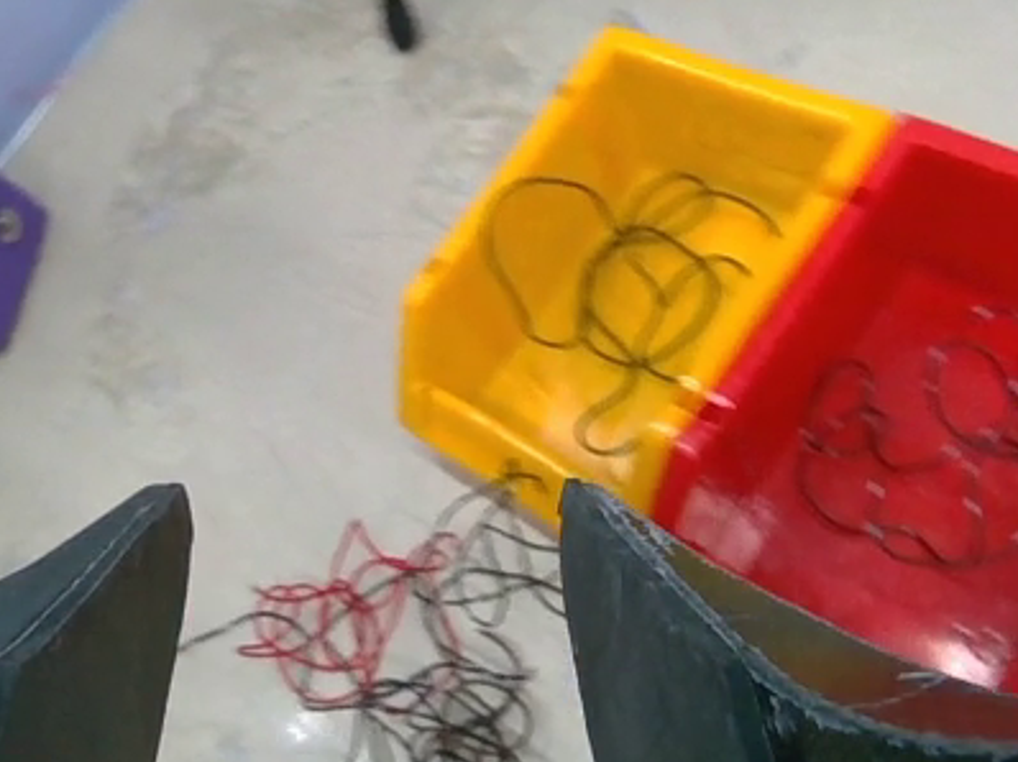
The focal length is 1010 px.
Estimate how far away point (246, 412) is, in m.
0.502
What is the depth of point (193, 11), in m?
0.651
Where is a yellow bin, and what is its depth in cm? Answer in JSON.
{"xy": [576, 315], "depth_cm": 44.2}
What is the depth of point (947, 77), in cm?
41.7
